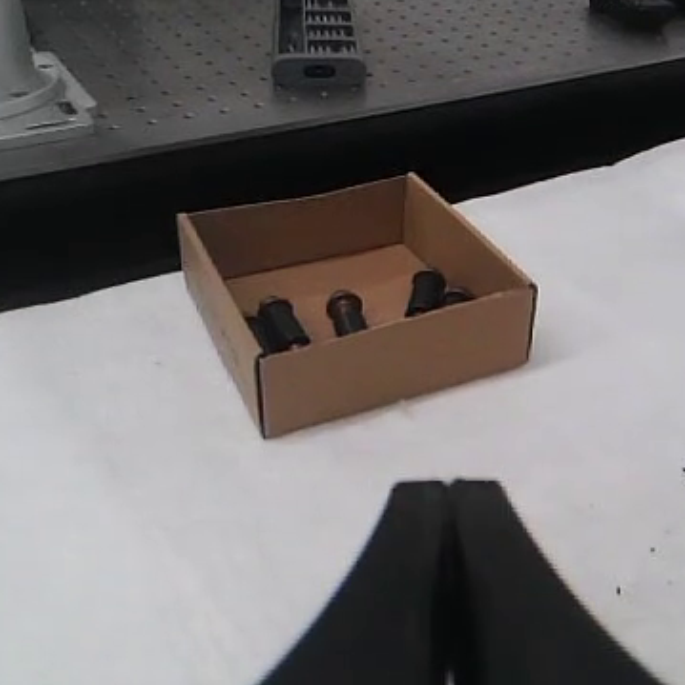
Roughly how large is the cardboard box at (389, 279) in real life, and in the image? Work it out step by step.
True span ≈ 16.2 cm
Endpoints: (209, 331), (497, 249)
Span in pixels = sqrt((497 - 209)^2 + (331 - 249)^2) = 299 px
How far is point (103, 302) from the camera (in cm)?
54.5
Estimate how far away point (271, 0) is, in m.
0.91
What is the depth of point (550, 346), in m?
0.52
